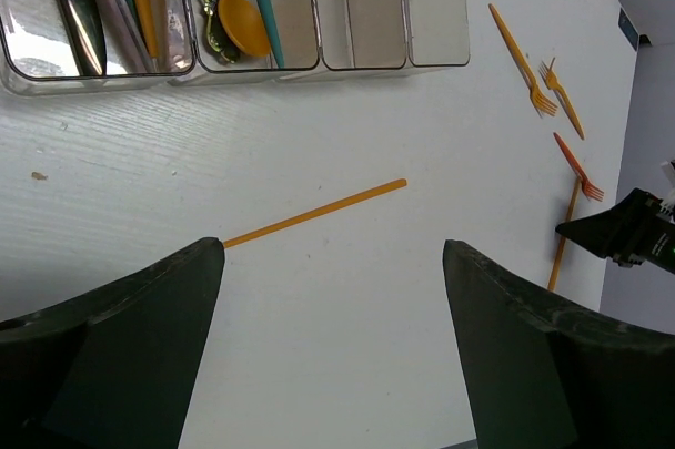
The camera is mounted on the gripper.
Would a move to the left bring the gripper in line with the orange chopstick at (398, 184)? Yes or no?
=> No
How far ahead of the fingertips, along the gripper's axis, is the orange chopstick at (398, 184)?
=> 0.187 m along the approach axis.
